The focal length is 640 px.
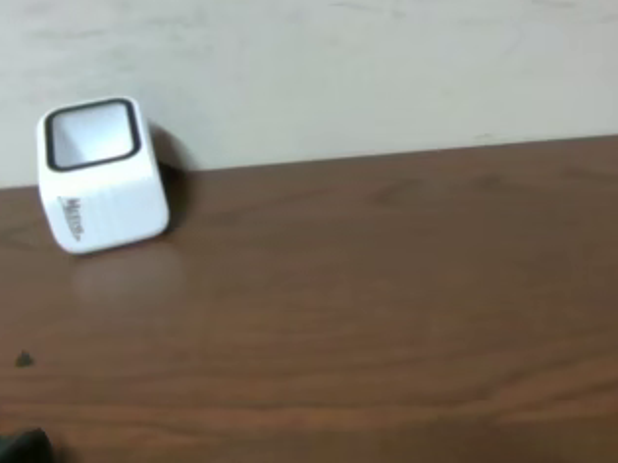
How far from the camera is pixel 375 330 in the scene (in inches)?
14.73

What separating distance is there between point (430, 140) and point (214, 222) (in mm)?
215

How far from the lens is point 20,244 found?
543mm

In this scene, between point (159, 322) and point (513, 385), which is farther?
point (159, 322)

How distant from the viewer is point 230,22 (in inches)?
21.91

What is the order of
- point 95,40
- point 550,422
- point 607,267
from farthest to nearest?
point 95,40
point 607,267
point 550,422

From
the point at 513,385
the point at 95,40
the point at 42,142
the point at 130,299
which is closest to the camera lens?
the point at 513,385

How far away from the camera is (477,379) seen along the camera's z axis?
1.069ft

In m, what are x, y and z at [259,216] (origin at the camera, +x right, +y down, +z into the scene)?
(-0.038, -0.012, 0.525)

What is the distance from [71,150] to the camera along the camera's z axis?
1.709 ft

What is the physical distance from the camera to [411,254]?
1.451 ft

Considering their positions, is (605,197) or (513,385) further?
(605,197)

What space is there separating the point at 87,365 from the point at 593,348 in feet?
0.96

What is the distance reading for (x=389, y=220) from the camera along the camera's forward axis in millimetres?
490

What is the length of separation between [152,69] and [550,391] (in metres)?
0.44

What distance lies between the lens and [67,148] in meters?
0.52

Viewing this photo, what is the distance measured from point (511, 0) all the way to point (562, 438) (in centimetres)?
38.0

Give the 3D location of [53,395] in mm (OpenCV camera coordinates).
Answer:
(-143, 93, 371)

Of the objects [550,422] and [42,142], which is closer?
[550,422]

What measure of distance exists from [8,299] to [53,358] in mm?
94

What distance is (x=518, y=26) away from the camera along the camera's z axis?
0.53 m

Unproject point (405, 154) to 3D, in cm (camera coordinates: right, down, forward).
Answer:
(9.2, -7.3, 59.6)

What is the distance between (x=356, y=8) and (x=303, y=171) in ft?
0.49
